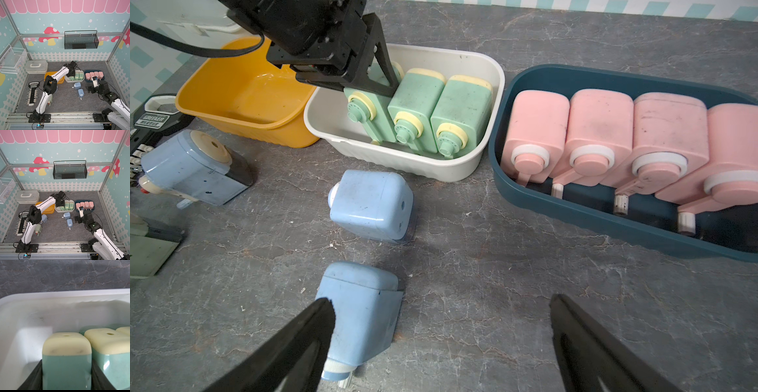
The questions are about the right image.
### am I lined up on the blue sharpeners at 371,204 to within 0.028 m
no

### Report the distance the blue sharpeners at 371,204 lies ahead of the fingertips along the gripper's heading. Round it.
11 cm

